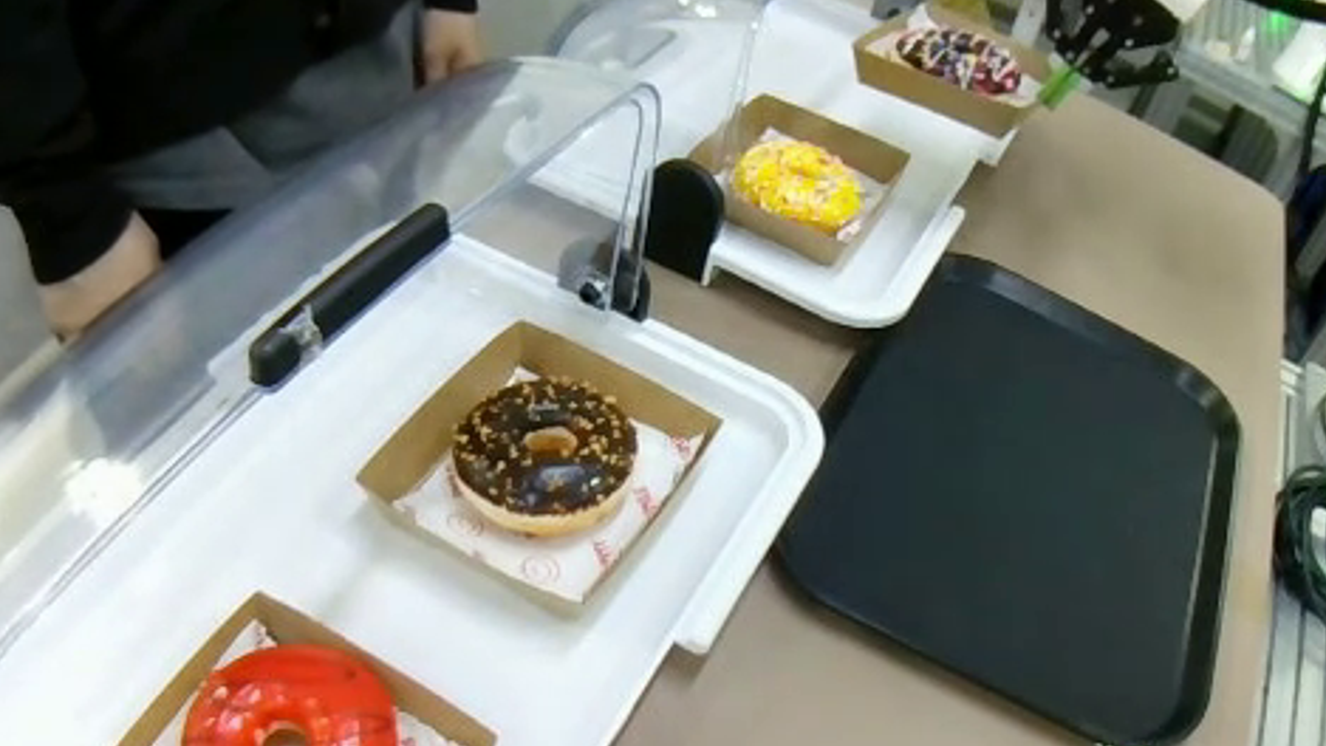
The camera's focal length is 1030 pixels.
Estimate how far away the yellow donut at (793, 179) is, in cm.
73.1
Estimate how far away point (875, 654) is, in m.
0.51
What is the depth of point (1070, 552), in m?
0.58
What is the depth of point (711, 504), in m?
0.54
